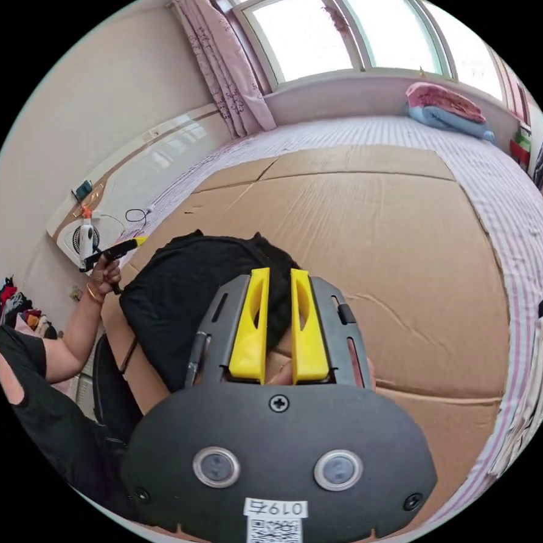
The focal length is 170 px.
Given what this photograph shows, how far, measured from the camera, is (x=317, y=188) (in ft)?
1.74

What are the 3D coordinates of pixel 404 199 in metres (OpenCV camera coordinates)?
(0.365, -0.202, 0.362)

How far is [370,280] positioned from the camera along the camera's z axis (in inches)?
11.03

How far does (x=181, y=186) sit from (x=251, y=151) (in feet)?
2.50

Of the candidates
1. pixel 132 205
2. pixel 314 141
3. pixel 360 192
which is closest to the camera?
pixel 360 192

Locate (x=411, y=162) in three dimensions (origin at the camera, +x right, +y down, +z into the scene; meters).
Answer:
(0.554, -0.438, 0.454)

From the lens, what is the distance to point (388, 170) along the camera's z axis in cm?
46.6

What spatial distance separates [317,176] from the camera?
0.59 m

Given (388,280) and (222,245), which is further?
(222,245)

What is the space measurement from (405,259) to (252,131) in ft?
9.37

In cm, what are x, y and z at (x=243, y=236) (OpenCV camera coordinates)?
(-8.5, -10.7, 50.8)

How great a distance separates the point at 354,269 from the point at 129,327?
27.93 inches

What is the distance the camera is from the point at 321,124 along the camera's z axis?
140.1cm

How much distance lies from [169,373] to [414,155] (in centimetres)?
110.9

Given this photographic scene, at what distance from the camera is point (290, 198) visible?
547mm

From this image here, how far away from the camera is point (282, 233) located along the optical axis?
45.0cm

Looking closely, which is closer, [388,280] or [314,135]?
[388,280]

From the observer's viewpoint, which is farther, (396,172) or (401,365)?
(396,172)

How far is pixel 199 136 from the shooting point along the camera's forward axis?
178.4cm

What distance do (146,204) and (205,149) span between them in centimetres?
114.4

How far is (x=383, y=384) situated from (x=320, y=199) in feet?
1.62

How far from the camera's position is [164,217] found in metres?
1.08

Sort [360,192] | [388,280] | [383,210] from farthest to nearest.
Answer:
1. [360,192]
2. [383,210]
3. [388,280]
